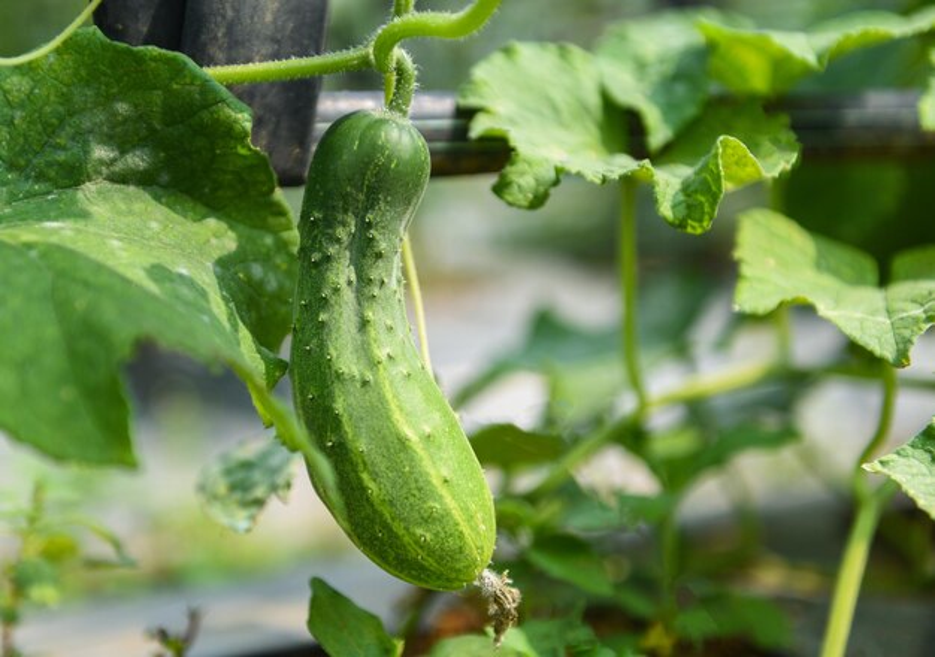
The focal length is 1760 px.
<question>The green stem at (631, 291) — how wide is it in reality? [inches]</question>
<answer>About 0.2 inches</answer>
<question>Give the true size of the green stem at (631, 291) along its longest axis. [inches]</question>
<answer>About 3.6 inches</answer>
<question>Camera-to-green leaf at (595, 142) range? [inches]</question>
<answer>About 25.0 inches</answer>
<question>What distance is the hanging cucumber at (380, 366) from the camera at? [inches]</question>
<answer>About 20.3 inches</answer>
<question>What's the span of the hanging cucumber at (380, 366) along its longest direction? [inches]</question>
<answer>About 5.5 inches</answer>
